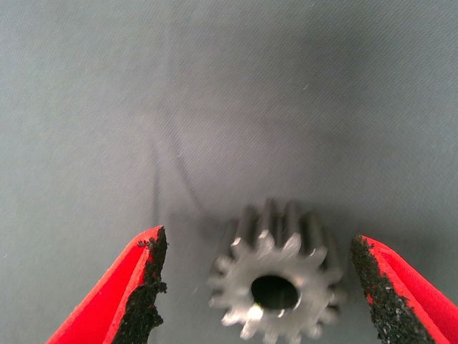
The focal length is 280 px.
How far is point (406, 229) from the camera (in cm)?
10.0
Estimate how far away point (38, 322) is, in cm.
15.1
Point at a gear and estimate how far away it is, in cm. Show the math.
Pixel: (274, 279)
Edge pixels: (212, 271), (342, 271)
Span in pixels = 342 − 212 = 130 px
Actual span ≈ 4.0 cm
Distance = focal length × actual span ÷ span in pixels = 280 × 4.0 ÷ 130 = 8.6 cm
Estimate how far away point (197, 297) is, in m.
0.12
